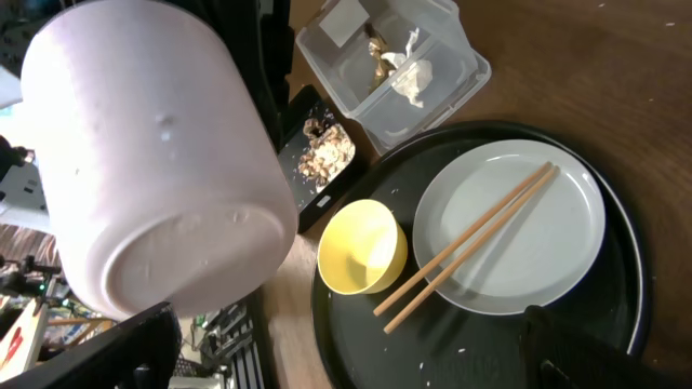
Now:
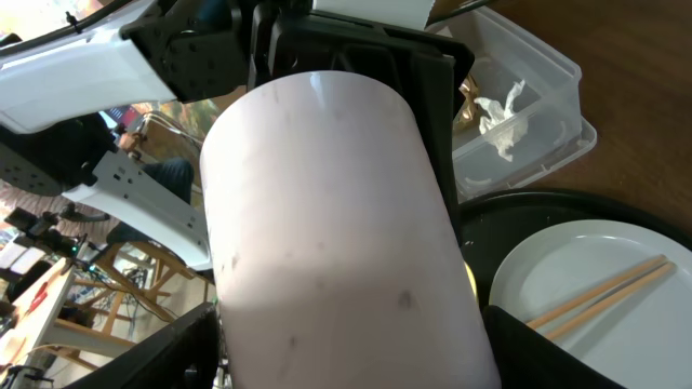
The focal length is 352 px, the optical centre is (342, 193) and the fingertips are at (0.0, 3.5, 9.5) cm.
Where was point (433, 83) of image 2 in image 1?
[221, 2]
